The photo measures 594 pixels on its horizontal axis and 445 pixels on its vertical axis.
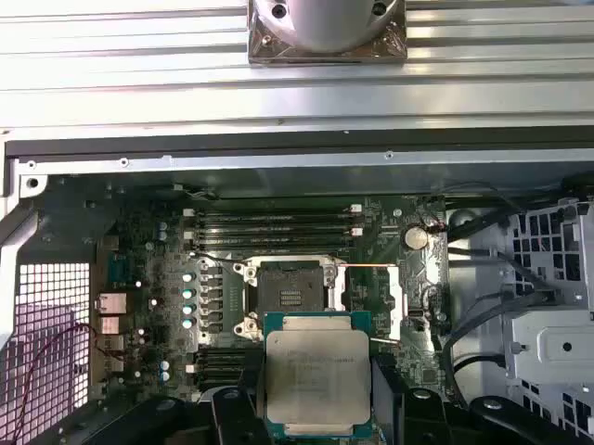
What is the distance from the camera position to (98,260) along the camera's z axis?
0.312 meters

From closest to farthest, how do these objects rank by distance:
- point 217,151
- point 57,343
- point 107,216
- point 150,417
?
point 150,417 → point 217,151 → point 57,343 → point 107,216

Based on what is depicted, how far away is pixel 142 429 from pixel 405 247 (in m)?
0.278

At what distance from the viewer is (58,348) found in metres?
0.260

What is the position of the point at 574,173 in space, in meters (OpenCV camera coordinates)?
(0.209, -0.040, 0.273)

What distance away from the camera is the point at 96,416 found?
0.967 feet

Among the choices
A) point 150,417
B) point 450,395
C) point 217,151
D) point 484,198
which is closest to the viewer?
point 150,417

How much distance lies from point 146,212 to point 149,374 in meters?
0.146

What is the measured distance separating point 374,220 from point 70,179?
0.789 feet

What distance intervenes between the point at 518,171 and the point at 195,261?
0.270 meters

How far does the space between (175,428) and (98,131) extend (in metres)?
0.164

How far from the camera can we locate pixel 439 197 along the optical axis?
33.4cm

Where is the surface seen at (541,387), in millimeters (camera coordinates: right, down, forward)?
(203, 133, 300)

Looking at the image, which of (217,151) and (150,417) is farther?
(217,151)

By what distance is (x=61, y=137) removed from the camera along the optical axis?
198 millimetres

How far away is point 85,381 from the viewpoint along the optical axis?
29.1 centimetres

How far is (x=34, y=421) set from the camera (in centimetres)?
23.6

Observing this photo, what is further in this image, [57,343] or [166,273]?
[166,273]

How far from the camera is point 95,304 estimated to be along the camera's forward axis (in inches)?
12.01

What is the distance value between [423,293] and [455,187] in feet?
0.319

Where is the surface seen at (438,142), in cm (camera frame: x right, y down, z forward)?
(7.4, -4.3, 18.9)

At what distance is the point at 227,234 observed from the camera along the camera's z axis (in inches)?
13.24

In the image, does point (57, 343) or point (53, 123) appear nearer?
point (53, 123)
